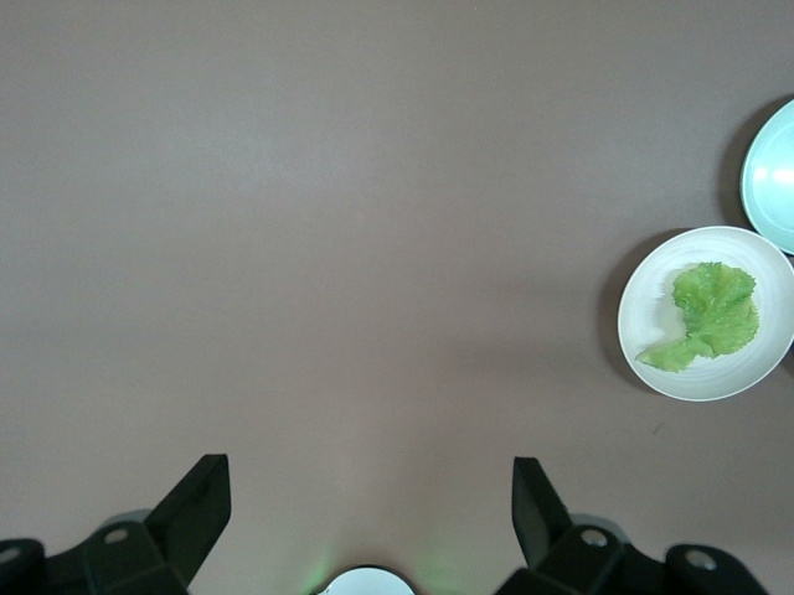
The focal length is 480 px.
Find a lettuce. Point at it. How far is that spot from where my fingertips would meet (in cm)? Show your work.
Where the fingertips would meet: at (370, 484), depth: about 16.4 cm
Lettuce: at (712, 291), depth: about 60.3 cm
Ahead = object depth - fingertip depth = 60.3 - 16.4 = 43.9 cm
Right of the fingertips: about 40.4 cm
Down from the fingertips: about -7.6 cm
Distance = sqrt(ahead^2 + right^2 + down^2) = sqrt(43.9^2 + 40.4^2 + (-7.6)^2) = 60.1 cm
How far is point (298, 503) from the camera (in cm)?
69.6
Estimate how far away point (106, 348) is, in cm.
66.1
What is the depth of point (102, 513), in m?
0.708
